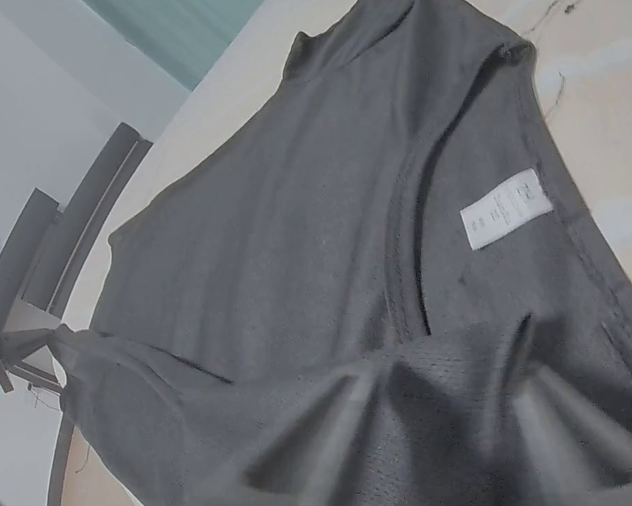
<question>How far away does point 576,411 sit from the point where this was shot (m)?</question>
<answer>approximately 0.057 m</answer>
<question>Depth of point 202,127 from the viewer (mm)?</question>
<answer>approximately 563 mm</answer>
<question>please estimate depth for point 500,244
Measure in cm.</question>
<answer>approximately 10.5 cm</answer>
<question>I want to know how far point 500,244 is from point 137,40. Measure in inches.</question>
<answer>approximately 111.0 in</answer>
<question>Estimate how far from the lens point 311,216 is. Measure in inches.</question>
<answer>approximately 7.7 in</answer>
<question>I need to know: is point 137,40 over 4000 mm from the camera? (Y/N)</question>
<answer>N</answer>
